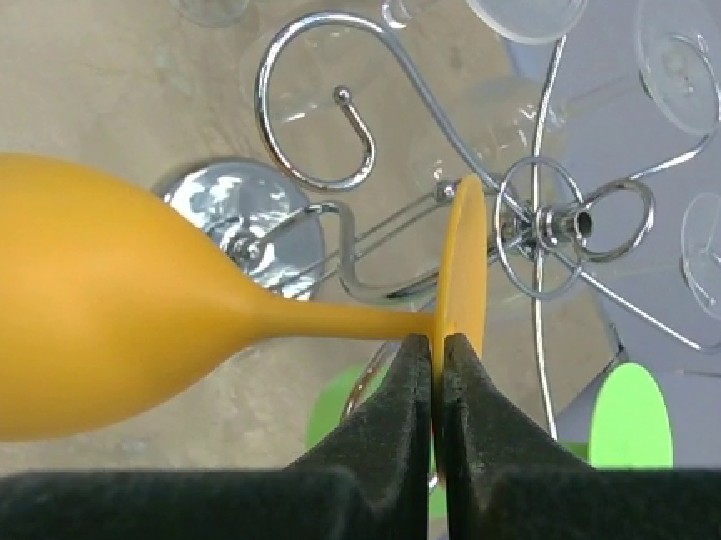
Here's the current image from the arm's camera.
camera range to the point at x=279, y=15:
54.9 cm
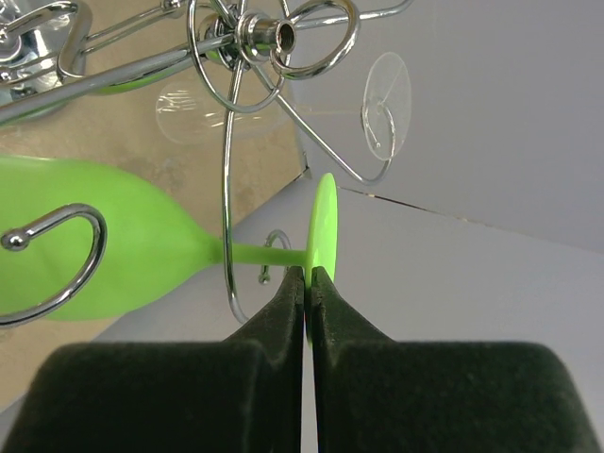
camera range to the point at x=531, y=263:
52.5 cm
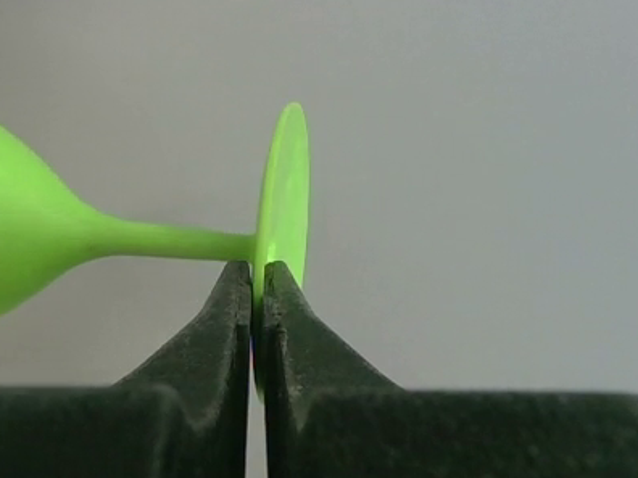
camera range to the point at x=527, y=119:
32.6 cm
